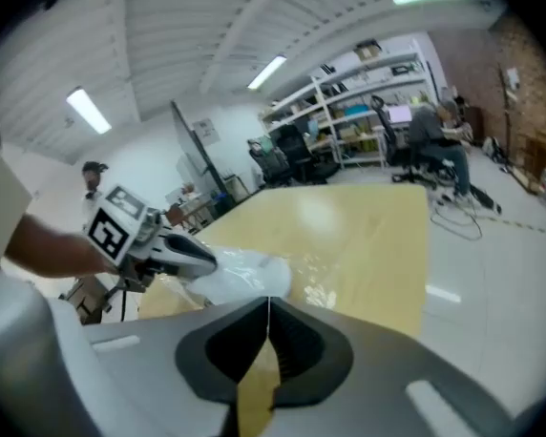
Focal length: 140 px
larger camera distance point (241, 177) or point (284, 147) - Point (241, 177)
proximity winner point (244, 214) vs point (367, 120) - Point (244, 214)
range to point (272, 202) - 1.6 ft
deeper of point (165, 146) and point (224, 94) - Point (224, 94)
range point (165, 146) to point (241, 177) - 6.0 ft
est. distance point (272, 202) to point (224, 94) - 13.3 ft
